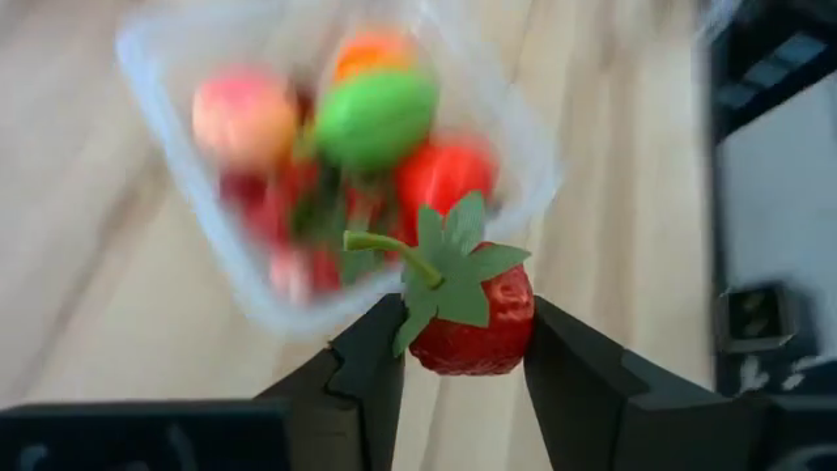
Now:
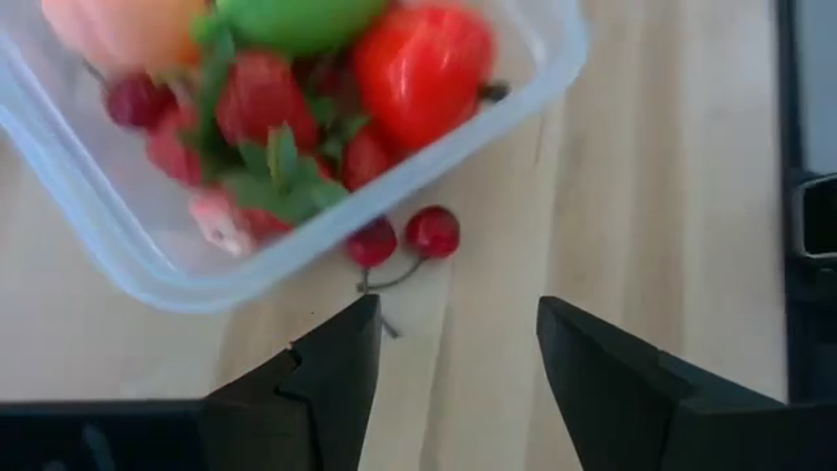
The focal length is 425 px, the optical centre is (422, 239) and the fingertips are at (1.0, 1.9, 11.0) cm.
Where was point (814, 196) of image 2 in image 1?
[734, 303]
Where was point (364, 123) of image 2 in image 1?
[399, 217]
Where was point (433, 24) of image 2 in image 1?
[453, 161]
